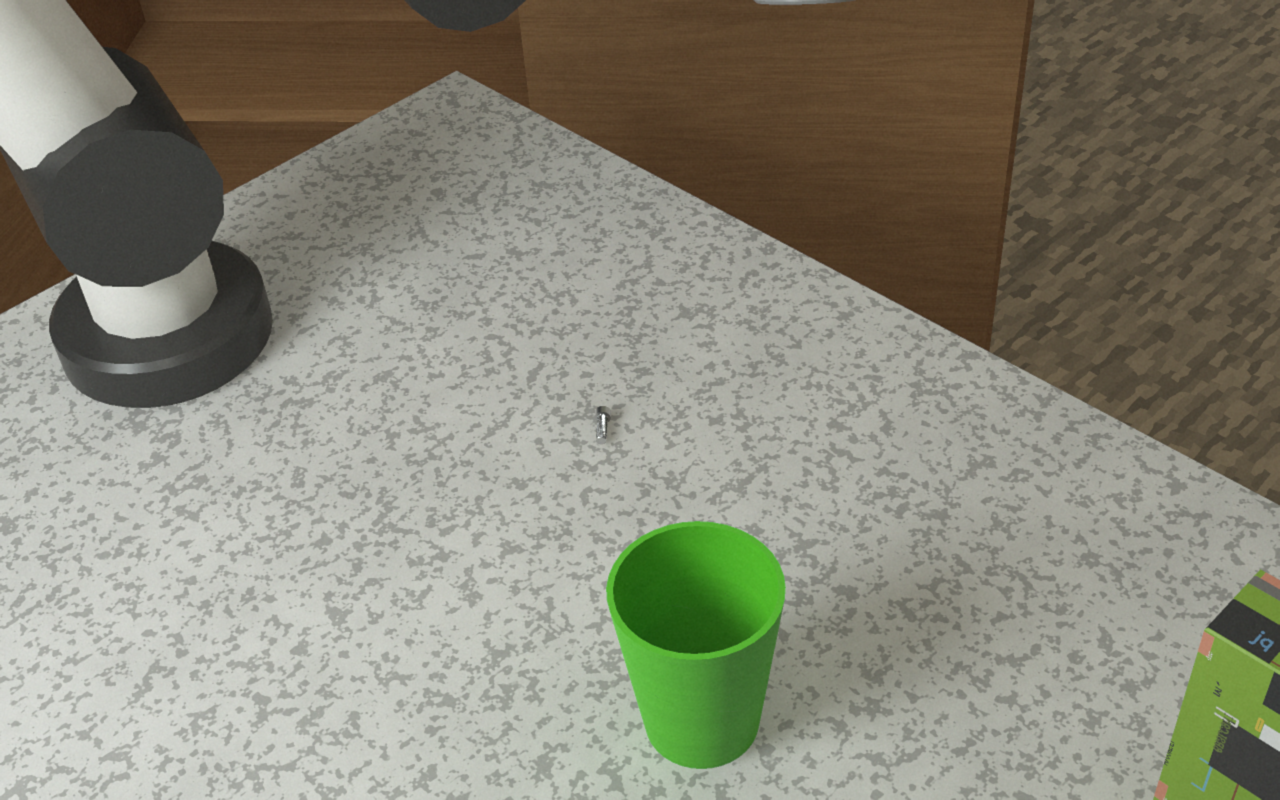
**Question:** Measure the straight-line distance from the cup at (698, 613) to the bolt at (602, 423). Report lengths in mm. Number only.
**Answer:** 181

**Question:** Which object lies further away from the lens, the bolt at (602, 423) or the cup at (698, 613)?
**Answer:** bolt

**Question:** Which is closer: the point at (616, 781), the point at (494, 353)?
**Answer:** point at (616, 781)

**Question:** Quick one: depth of the point at (640, 502), in mm? Number only.
**Answer:** 848

**Question:** Tell me the distance from the viewpoint to the point at (50, 266). Report lengths in mm. Number only.
**Answer:** 1473

**Question:** Please compare the point at (1259, 696) and the point at (71, 176) and say which is nearer to the camera.
**Answer:** point at (1259, 696)

**Question:** How distant is the point at (50, 266) from the point at (1259, 696), in mm? Number only.
**Answer:** 1221

